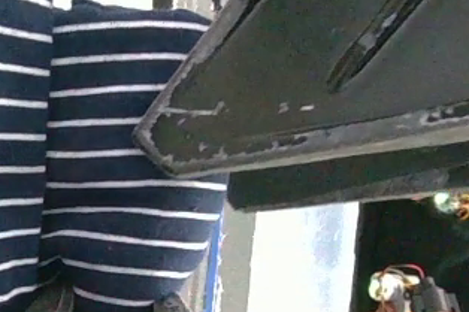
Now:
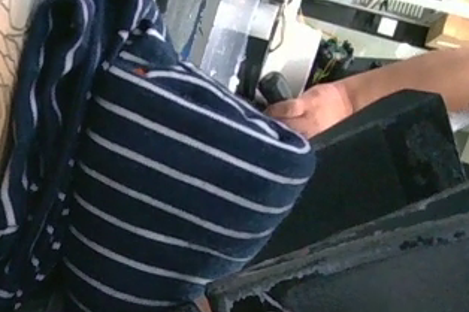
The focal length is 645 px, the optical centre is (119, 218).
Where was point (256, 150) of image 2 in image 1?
moved
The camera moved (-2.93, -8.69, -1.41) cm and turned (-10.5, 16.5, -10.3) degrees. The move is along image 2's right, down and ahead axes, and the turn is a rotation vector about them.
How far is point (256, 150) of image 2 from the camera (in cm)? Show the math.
Same point in image 1: it moved, so can't triangulate
Estimated depth ≈ 11.4 cm
